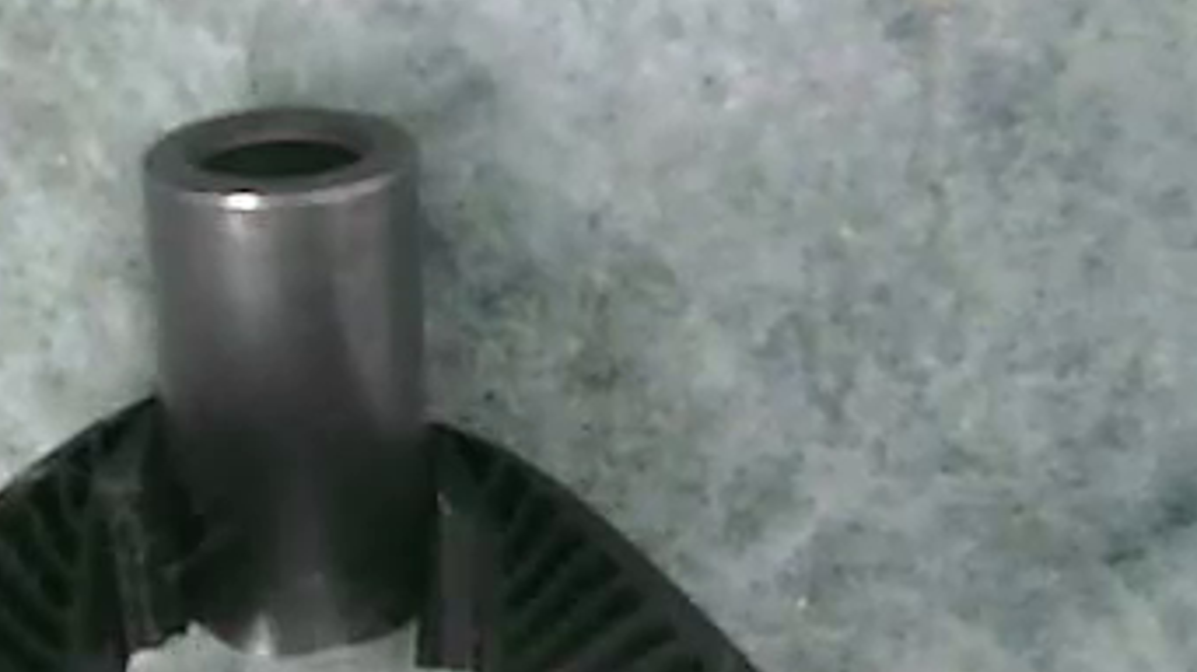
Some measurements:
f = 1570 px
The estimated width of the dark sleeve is 1.8 cm.
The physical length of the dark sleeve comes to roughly 3.8 cm.
